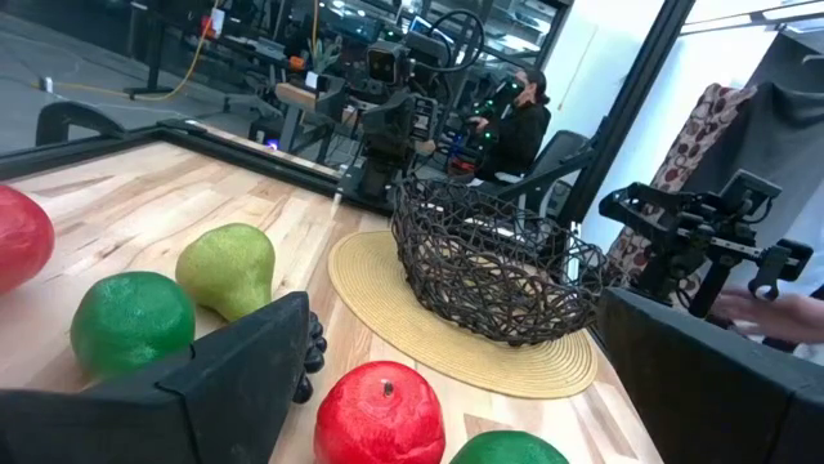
> Left or right: which way must the jaws travel to line up with the green pear at (224, 271)?
A) left B) right
A) left
> Advance the TCP 20in along its approach direction: would it remain short of the glossy red toy apple at (27, 231)?
A) No B) Yes
A) No
> Along the tool's pointing axis, how far past the tip is the green pear at (224, 271)?
A) 4in B) 8in C) 15in D) 2in
B) 8in
> How far left/right must the TCP travel to sit in line with the glossy red toy apple at (27, 231)?
A) 11in to the left B) 11in to the right
A) 11in to the left
